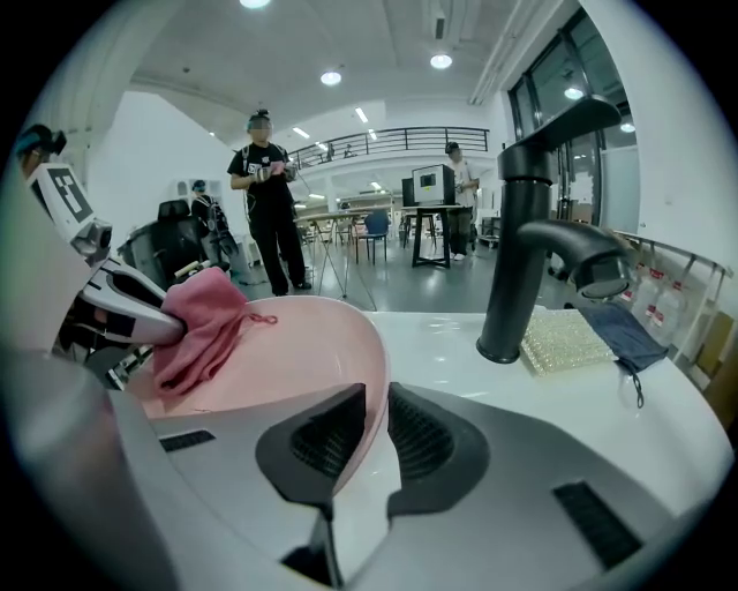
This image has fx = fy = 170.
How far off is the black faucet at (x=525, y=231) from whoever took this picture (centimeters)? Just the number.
9.0
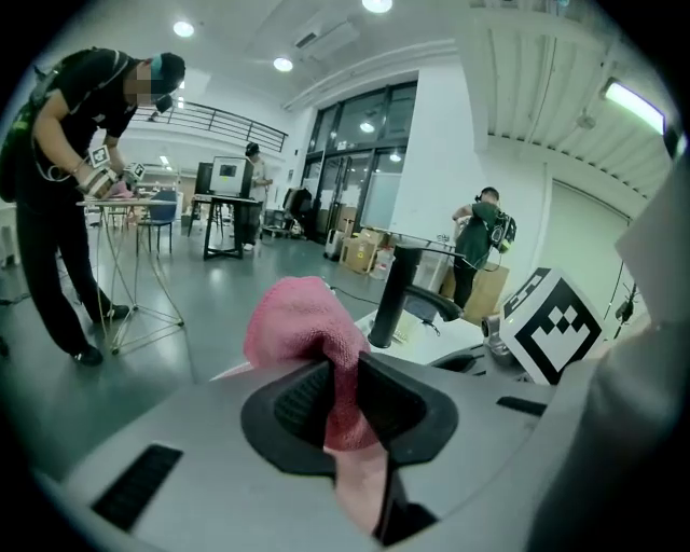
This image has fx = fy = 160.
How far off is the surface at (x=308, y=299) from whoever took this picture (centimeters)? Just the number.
10.9
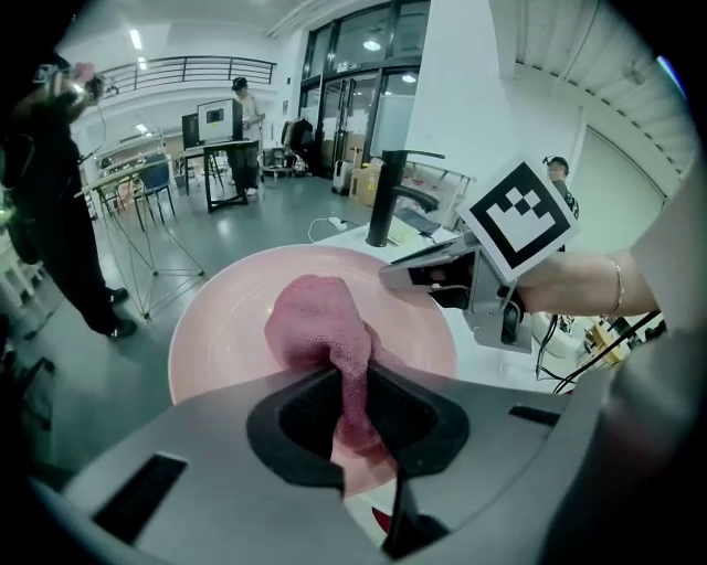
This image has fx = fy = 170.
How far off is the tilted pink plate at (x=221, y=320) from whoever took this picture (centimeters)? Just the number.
15.6
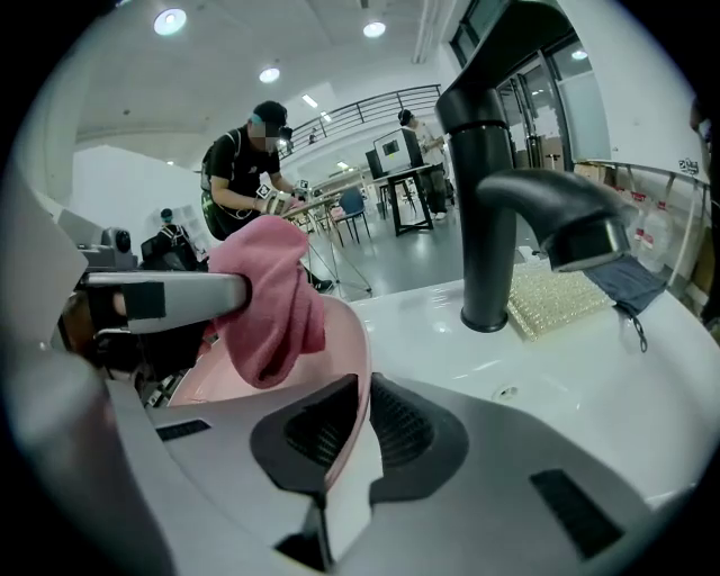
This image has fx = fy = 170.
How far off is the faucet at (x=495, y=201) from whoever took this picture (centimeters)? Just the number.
7.4
